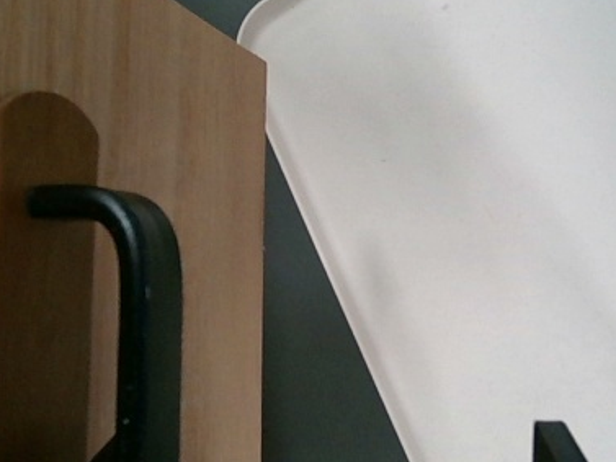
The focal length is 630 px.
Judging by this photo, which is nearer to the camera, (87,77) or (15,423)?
(15,423)

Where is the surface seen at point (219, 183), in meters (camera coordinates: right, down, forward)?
(-0.030, -0.017, 0.223)

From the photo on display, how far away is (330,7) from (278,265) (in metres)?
0.17

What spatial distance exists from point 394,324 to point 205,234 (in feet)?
0.65

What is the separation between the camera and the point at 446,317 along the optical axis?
1.208 ft

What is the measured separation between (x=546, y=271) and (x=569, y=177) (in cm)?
5.5

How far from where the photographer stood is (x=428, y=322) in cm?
37.3

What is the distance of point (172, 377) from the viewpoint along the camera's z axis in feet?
0.44

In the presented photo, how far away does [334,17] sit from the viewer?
410 millimetres

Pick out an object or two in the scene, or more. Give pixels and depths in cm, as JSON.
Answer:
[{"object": "tray", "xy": [569, 152], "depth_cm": 34.1}, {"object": "handle", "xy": [152, 314], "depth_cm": 13.1}]

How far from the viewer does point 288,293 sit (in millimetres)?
419

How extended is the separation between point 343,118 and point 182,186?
0.22 metres

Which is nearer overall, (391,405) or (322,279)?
(391,405)

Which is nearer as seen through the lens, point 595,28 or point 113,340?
point 113,340

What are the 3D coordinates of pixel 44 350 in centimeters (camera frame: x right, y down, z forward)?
(-6.0, 2.7, 15.1)

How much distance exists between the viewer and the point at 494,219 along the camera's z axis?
358mm

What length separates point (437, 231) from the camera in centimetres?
37.3

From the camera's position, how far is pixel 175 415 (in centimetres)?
13.4
